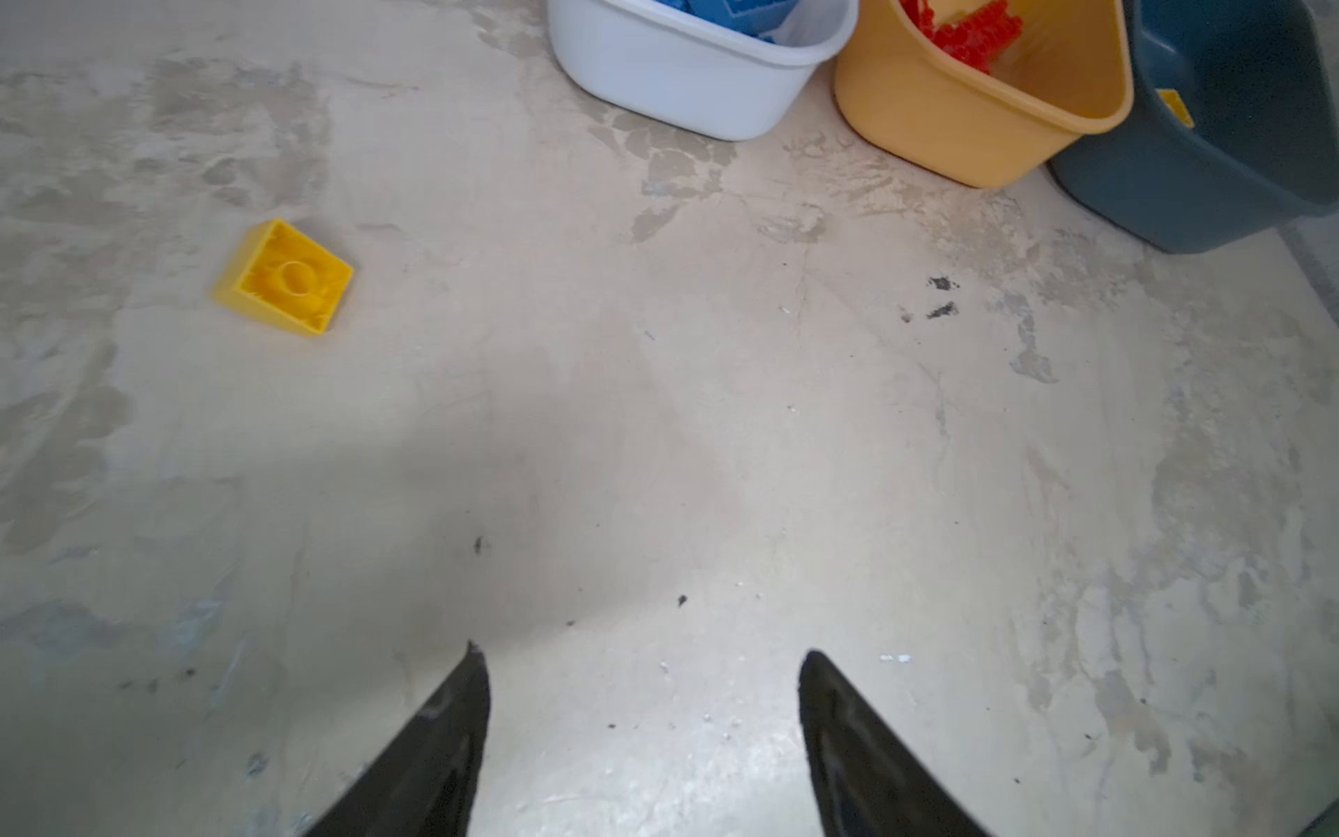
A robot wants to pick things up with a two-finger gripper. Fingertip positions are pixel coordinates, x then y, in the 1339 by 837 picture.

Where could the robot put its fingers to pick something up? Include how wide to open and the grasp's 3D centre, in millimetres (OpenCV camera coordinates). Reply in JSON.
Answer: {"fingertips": [[245, 345], [310, 229]], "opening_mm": 54, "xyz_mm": [-152, -46, 197]}

